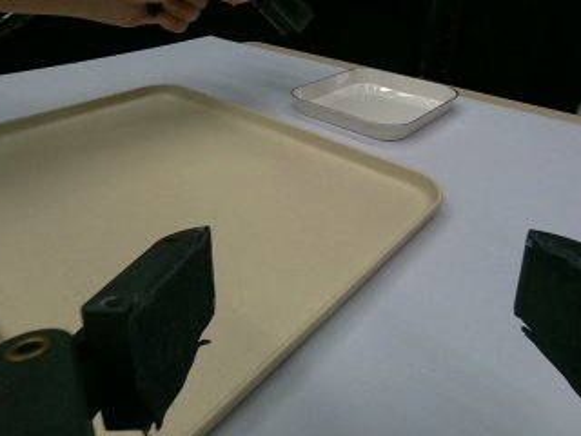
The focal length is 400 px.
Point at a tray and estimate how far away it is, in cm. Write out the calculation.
Pixel: (382, 104)
Opposite edges: (301, 87), (435, 117)
Size in the image = sqrt((435 - 301)^2 + (117 - 87)^2) = 137 px
Physical size ≈ 16.0 cm
Depth = focal length * physical size / size in the image = 400 * 16.0 / 137 = 46.7 cm
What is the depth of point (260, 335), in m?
0.199
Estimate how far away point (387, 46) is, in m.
1.577
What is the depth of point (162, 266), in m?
0.076
